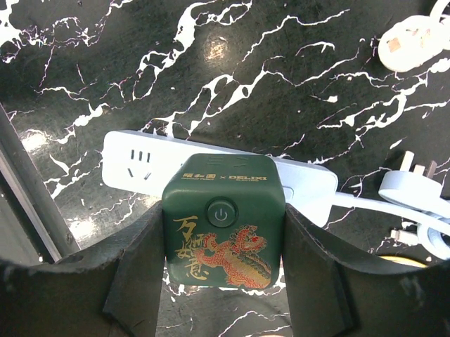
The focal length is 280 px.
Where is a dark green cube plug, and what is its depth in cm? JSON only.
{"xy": [223, 203], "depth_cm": 12.2}
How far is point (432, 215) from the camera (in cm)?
19.4
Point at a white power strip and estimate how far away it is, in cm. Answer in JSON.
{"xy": [141, 161], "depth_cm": 20.5}
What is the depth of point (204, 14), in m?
0.202
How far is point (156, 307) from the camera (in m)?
0.110
